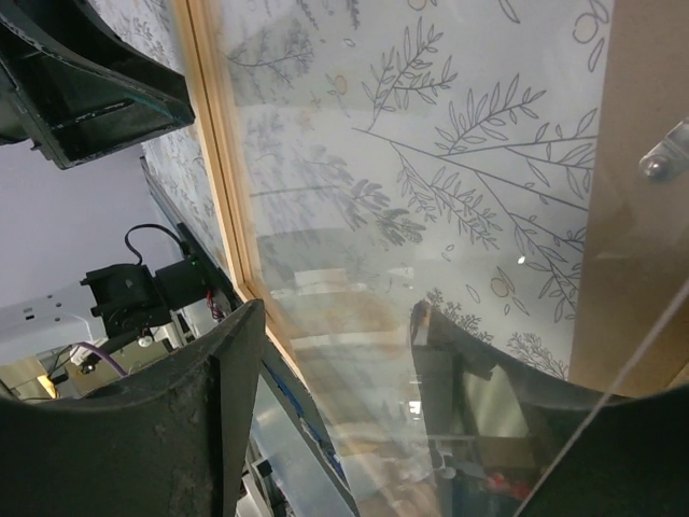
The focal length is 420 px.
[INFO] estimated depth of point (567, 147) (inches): 4
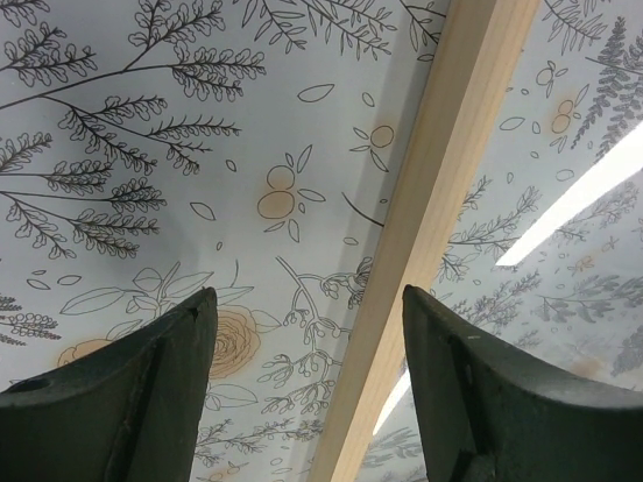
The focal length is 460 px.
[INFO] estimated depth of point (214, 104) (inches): 5
